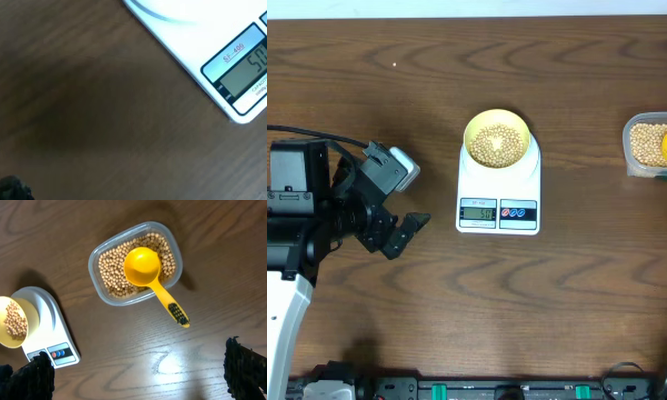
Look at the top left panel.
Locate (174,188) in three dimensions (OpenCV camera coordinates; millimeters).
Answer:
(35, 74, 290)

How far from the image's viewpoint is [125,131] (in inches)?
12.15

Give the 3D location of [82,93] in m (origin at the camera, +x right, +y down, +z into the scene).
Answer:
(-0.044, -0.007, 0.323)

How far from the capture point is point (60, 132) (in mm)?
318

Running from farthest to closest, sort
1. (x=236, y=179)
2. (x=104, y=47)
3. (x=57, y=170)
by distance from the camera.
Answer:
(x=104, y=47) > (x=57, y=170) > (x=236, y=179)

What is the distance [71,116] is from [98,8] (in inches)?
4.23

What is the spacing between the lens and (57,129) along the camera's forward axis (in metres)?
0.318

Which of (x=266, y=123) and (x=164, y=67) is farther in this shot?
(x=164, y=67)

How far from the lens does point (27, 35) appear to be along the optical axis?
1.132 ft

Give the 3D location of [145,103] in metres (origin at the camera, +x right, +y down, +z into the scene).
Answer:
(0.011, 0.003, 0.312)

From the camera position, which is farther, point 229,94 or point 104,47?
point 104,47

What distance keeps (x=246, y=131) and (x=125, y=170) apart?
10.9 cm

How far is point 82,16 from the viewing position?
1.122 ft

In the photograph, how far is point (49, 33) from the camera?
34.2 cm

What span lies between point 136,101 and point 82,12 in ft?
0.343

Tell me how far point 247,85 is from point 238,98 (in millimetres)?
14

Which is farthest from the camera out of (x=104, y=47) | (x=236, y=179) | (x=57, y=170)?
(x=104, y=47)

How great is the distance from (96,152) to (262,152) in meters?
0.142

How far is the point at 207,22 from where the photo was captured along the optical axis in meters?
0.296

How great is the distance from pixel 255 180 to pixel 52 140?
0.176m

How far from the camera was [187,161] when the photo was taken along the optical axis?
29.4 centimetres

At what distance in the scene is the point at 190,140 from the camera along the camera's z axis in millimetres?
297
